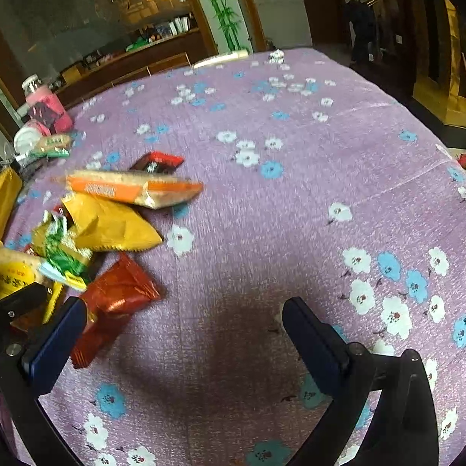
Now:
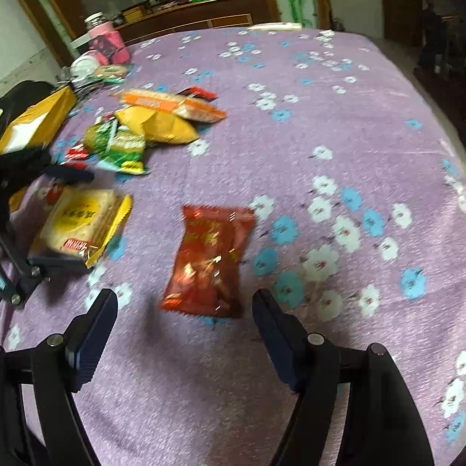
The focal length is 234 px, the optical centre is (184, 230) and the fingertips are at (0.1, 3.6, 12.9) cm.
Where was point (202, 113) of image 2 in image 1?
[174, 195]
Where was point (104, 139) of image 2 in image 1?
[55, 244]
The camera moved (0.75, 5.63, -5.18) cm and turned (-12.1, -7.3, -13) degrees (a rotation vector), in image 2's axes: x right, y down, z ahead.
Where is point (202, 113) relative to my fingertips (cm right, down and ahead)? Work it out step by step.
In image 1: (174, 195)
Lens distortion: too large to triangulate
Estimated depth ≈ 21.1 cm
Right of the camera ≈ 1.7 cm
Down from the camera ≈ -11.6 cm
Offset = (right, down, depth) − fingertips = (1.7, -11.6, 21.1) − (0.1, 3.6, 12.9) = (1.6, -15.2, 8.2) cm
Between the fingers? no
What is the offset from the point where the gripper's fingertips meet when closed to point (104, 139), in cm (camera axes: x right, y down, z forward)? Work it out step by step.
In image 1: (55, 244)
Lens distortion: too large to triangulate
Estimated depth ≈ 24.9 cm
Right of the camera ≈ -9.5 cm
Down from the camera ≈ -10.7 cm
Offset = (right, down, depth) − fingertips = (-9.5, -10.7, 24.9) − (0.1, 3.6, 12.9) = (-9.6, -14.3, 12.0) cm
Between the fingers? no
